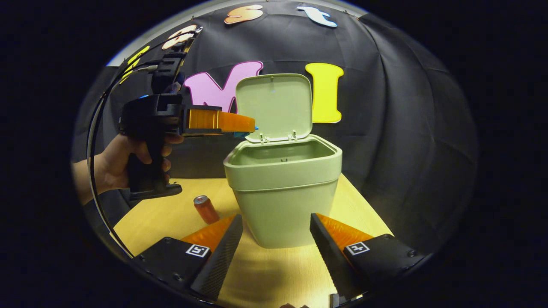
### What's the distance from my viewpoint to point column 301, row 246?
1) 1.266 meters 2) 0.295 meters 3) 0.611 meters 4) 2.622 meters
2

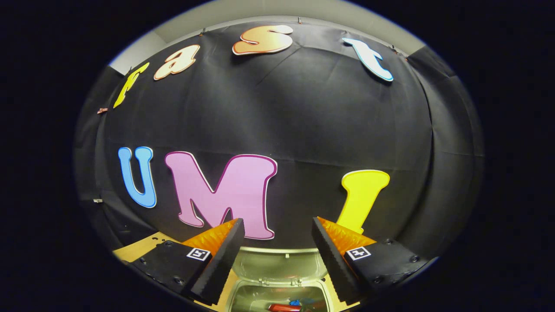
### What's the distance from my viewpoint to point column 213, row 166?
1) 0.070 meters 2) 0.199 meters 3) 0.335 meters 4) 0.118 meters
3

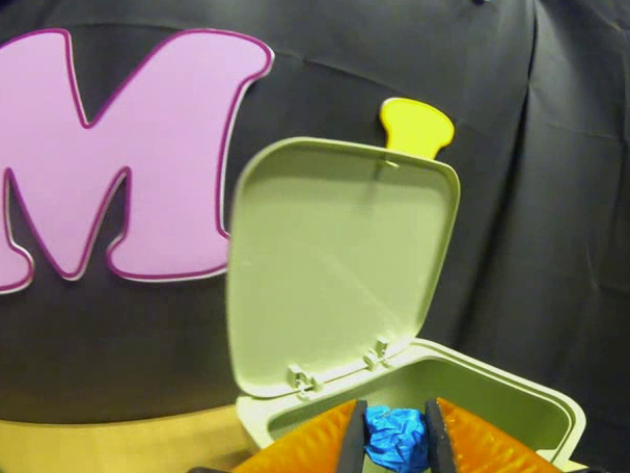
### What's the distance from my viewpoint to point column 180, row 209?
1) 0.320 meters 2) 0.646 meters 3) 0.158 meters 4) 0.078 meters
1

